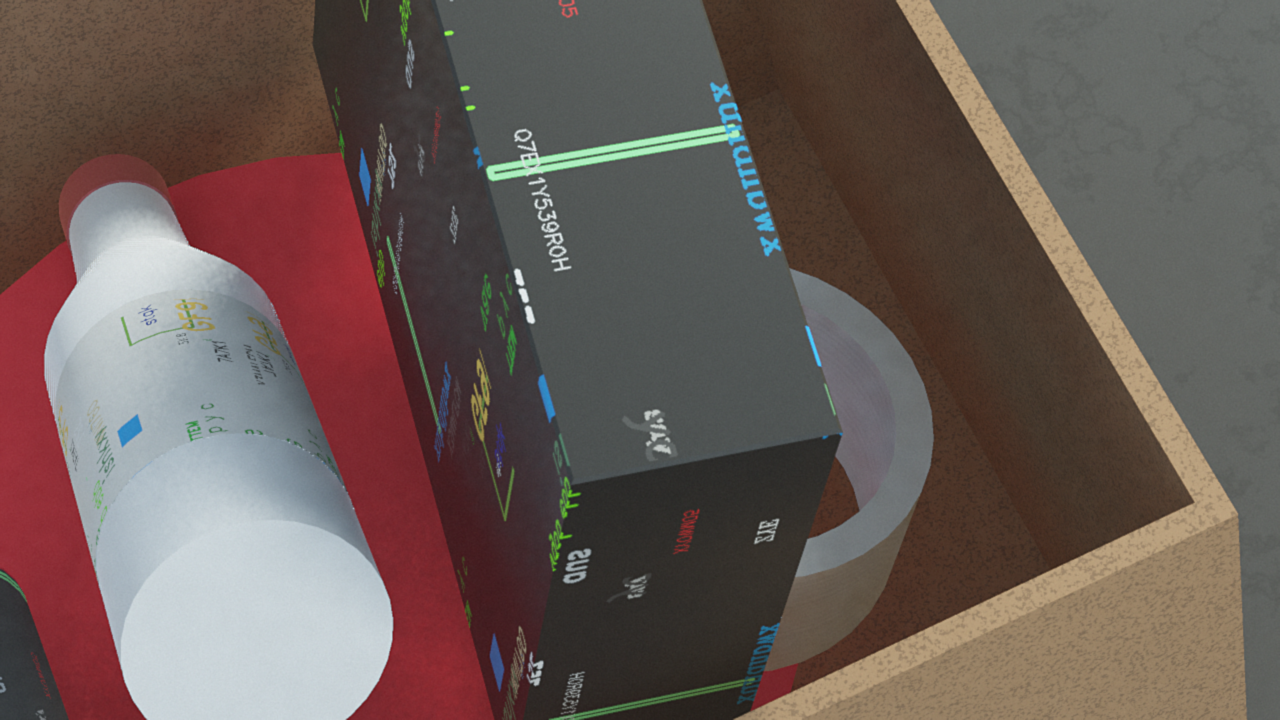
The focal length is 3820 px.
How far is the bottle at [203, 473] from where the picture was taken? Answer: 84.0 cm
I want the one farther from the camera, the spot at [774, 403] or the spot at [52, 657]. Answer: The spot at [52, 657]
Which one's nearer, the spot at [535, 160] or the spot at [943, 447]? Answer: The spot at [535, 160]
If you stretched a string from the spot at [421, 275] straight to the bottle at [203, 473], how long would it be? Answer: 8.1 cm
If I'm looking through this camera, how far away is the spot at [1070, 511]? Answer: 100.3 cm
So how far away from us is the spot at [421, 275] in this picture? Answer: 89.1 cm
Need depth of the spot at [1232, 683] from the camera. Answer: 91.3 cm
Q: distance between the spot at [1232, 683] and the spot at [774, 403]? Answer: 19.1 cm
